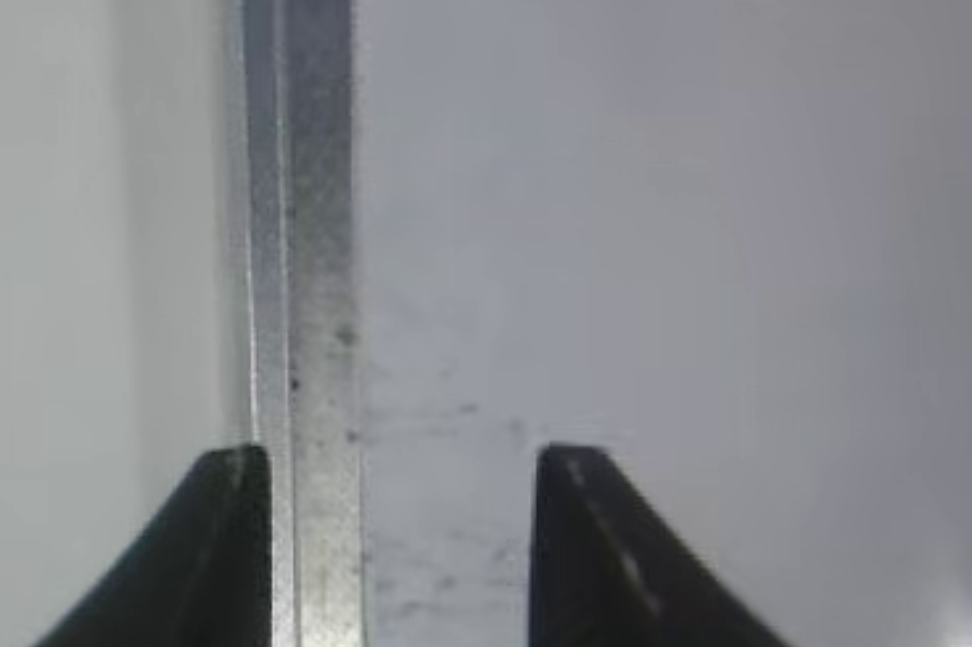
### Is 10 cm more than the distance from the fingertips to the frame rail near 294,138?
yes

